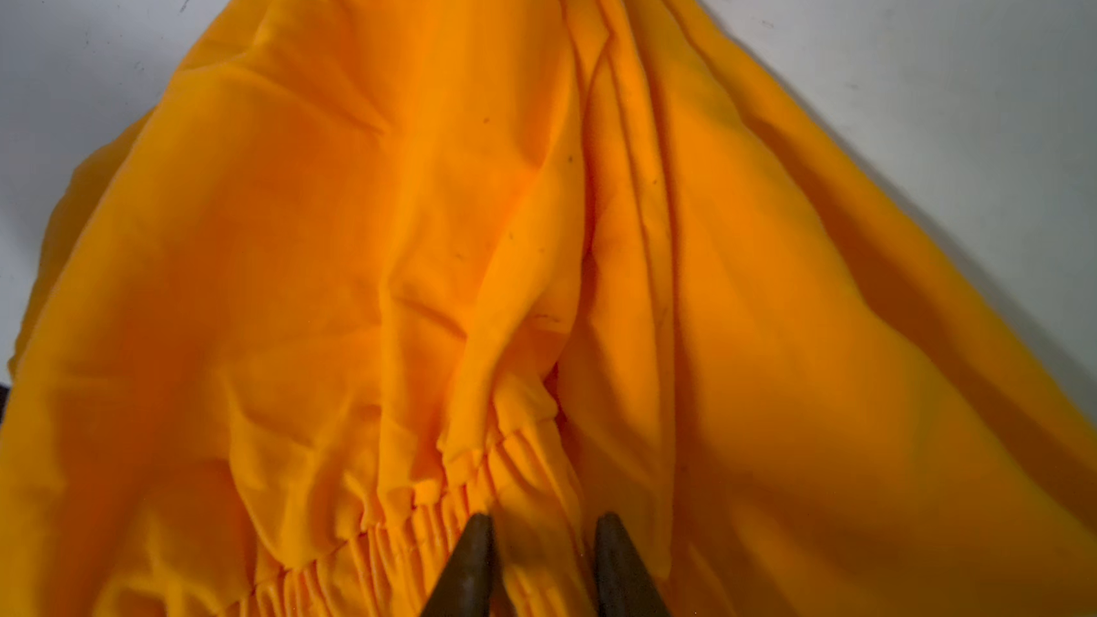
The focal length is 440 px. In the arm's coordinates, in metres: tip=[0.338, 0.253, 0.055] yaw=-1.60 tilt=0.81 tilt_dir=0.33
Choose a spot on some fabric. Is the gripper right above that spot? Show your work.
Fabric: at (475, 251)
Where the gripper would land: (539, 534)
Offset right in the image: about -0.019 m
Offset up in the image: about 0.064 m
Image right, in the arm's axes = (cos(yaw), sin(yaw)) = (cos(-1.60), sin(-1.60)) = (-0.029, -1.000)
Image up, in the arm's axes = (-sin(yaw), cos(yaw)) = (1.000, -0.029)
Move = offset right * image right + offset up * image up = -0.019 * (-0.029, -1.000) + 0.064 * (1.000, -0.029) = (0.065, 0.017) m
Target = tip + move = (0.338, 0.253) + (0.065, 0.017) = (0.403, 0.270) m
Length of the move = sqrt(0.065^2 + 0.017^2) = 0.067 m
Lined up (within 0.02 m)? 0.067 >= 0.02, so no
